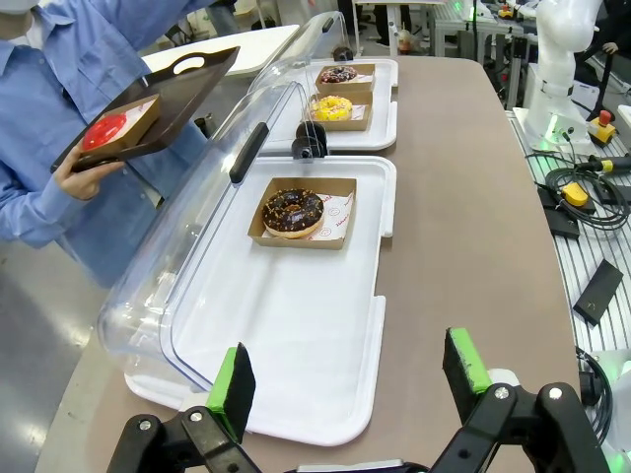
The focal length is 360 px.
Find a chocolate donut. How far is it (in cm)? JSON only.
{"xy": [294, 211], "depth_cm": 52.6}
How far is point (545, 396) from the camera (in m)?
0.08
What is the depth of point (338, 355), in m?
0.40
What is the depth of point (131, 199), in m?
0.59
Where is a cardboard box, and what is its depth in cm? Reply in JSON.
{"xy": [333, 186], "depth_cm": 56.5}
